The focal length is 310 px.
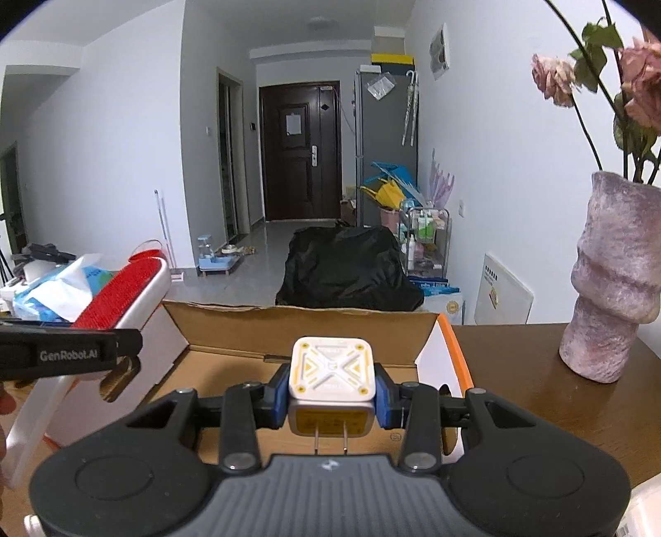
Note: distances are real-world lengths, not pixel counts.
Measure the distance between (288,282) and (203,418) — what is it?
1.179 metres

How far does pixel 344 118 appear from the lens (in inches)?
156.52

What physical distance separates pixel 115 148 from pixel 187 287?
1.571 meters

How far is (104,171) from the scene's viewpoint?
7.155 feet

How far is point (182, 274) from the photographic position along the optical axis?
8.506 ft

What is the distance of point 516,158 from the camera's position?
2.966 feet

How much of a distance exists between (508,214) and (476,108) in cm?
62.0

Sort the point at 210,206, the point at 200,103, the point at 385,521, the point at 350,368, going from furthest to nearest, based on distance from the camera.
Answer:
the point at 210,206 → the point at 200,103 → the point at 350,368 → the point at 385,521

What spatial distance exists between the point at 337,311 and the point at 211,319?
0.152 m

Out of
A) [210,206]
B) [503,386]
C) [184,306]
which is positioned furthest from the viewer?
[210,206]

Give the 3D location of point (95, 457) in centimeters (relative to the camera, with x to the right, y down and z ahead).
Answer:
(-5.1, 3.4, 4.4)

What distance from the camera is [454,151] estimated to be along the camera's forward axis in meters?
1.593

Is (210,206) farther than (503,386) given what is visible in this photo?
Yes

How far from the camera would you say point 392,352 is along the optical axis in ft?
1.085

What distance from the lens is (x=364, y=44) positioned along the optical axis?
3188 mm

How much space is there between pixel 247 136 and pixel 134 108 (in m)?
1.901

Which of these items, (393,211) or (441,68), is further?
(393,211)

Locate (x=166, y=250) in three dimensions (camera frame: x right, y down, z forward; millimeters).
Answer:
(-1529, -446, 2544)

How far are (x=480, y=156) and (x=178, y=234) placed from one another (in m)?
2.443

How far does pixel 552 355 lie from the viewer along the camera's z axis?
0.336 m

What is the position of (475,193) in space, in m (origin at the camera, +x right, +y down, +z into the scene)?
(0.717, -0.518, 1.348)

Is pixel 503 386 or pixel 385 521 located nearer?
pixel 385 521

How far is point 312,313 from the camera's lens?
32.4 centimetres
